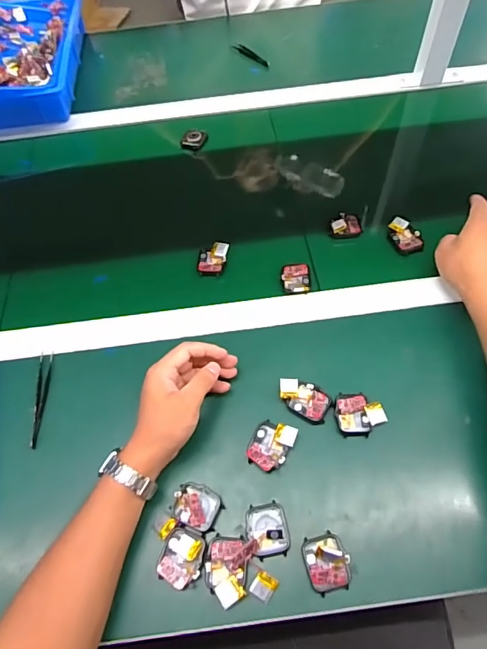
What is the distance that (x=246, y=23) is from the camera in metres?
0.97

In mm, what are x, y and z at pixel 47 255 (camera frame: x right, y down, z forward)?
(-523, -183, 1193)

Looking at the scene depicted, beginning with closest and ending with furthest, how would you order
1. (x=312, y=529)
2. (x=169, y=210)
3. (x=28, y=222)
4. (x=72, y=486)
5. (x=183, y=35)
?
(x=312, y=529) < (x=72, y=486) < (x=183, y=35) < (x=28, y=222) < (x=169, y=210)

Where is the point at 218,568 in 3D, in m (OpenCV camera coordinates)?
(-0.023, 0.223, 0.408)

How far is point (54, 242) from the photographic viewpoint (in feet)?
3.89

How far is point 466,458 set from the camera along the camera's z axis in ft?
1.45

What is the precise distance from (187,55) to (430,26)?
49.4 centimetres

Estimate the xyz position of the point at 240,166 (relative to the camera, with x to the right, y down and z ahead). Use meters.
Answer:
(-0.007, -0.390, 1.103)

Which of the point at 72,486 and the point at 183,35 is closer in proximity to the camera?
the point at 72,486

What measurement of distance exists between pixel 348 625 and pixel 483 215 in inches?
20.18

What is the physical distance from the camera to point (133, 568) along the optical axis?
0.41m

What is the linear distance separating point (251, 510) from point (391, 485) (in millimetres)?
141

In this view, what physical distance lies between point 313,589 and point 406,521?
107mm

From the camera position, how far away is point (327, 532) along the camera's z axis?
423mm

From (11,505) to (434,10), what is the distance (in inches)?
34.41

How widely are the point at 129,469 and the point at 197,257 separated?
28.8cm

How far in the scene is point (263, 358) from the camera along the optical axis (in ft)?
1.68

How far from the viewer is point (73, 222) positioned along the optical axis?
1166 mm

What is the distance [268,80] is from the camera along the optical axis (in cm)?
99.6

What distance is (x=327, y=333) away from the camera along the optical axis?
51.8cm

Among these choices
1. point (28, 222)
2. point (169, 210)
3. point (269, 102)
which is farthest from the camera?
point (169, 210)

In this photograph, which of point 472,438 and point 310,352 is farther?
point 310,352
